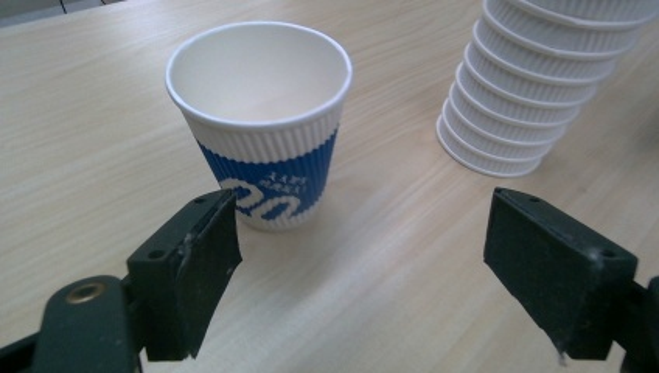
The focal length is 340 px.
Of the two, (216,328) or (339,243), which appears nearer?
(216,328)

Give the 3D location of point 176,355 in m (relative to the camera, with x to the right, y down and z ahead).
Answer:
(-0.031, 0.034, 0.068)

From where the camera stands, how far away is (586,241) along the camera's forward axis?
6.7 cm

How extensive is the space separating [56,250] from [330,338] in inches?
6.19

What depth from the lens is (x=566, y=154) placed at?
25.1 cm

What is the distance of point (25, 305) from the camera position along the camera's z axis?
0.166 m

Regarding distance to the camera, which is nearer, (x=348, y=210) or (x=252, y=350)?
(x=252, y=350)

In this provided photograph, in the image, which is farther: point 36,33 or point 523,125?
point 36,33

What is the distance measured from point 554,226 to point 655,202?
0.748 ft

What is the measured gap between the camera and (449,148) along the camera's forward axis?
24.2cm

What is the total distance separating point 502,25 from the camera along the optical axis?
0.173 metres

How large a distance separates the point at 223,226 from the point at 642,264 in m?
0.240

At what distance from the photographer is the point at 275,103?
0.634ft

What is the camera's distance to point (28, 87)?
0.265 m

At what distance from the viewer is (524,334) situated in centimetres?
17.0

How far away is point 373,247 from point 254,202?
2.92 inches

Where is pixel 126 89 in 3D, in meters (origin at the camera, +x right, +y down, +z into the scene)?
(-0.165, -0.079, 0.272)
